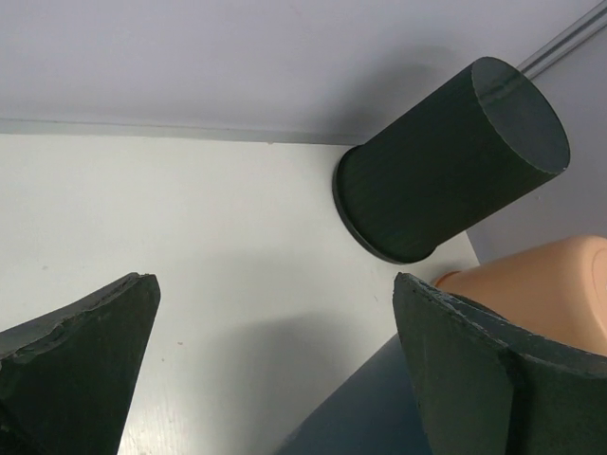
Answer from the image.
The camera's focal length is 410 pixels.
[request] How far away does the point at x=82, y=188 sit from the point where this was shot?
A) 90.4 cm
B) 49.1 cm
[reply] B)
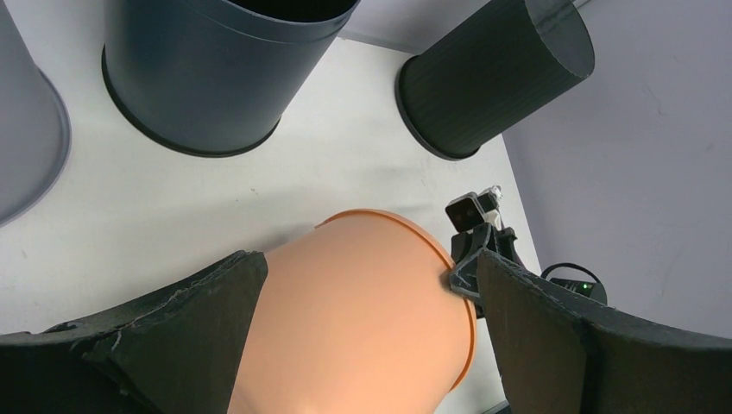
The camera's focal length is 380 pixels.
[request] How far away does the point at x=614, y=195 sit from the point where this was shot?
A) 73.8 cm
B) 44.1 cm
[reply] A)
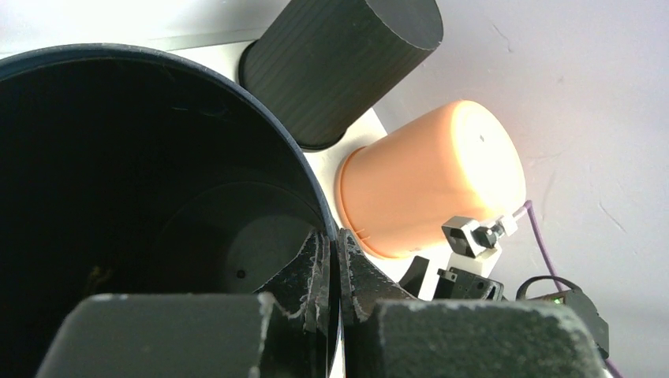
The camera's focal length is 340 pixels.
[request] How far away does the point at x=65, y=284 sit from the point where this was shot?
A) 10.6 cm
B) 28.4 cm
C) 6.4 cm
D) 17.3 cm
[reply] D)
